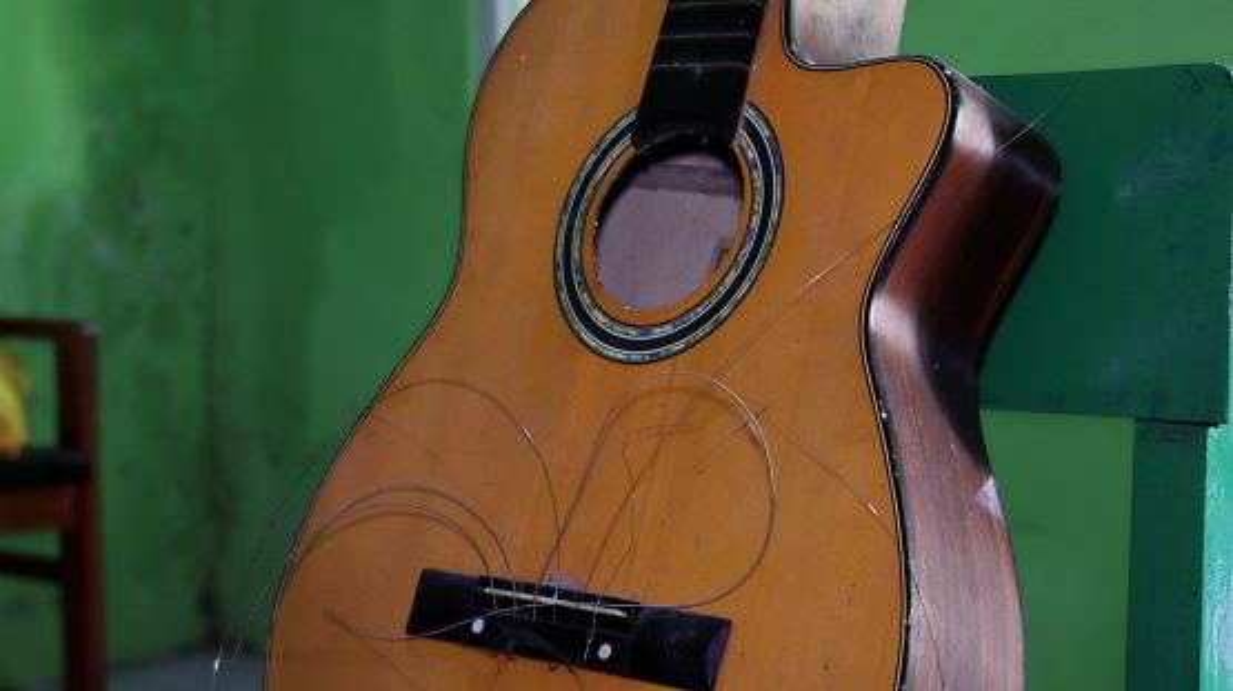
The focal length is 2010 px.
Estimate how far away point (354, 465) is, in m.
1.042
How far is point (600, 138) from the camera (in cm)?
104.9
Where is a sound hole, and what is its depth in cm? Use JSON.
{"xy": [669, 223], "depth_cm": 111.8}
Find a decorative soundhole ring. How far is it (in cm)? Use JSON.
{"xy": [703, 307], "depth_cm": 97.0}
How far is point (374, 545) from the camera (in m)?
1.015
